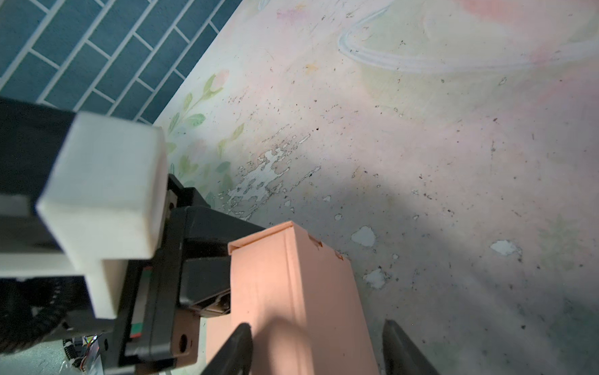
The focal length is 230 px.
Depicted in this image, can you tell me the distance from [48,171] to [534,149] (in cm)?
26.5

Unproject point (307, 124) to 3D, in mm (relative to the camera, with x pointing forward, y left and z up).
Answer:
(291, -11, 72)

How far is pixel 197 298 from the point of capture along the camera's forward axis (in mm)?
112

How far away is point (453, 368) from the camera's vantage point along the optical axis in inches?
5.65

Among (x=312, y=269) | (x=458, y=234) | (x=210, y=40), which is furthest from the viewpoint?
(x=210, y=40)

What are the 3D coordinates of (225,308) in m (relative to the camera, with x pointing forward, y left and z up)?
(0.147, 0.048, -0.074)

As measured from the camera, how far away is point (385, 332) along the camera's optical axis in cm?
8.4

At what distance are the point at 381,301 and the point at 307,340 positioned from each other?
118 millimetres

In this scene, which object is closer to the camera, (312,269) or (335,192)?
(312,269)

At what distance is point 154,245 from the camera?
7.5 cm

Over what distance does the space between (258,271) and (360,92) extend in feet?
0.760

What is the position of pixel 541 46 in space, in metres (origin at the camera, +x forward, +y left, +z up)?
(0.191, -0.209, 0.113)

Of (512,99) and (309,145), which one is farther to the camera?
(309,145)

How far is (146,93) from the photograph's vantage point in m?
0.529

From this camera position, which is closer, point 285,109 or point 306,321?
point 306,321

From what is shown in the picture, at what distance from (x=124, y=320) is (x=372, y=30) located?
0.351 metres

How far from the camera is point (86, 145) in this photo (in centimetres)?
6.4

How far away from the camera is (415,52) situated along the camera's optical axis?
0.252 metres

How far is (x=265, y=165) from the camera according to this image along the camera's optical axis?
30.0 centimetres

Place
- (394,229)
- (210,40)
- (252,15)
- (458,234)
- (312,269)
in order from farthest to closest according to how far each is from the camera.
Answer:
(210,40), (252,15), (394,229), (458,234), (312,269)

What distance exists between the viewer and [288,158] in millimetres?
285

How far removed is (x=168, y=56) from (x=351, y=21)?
0.407m

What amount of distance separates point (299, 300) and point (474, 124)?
20.7 centimetres
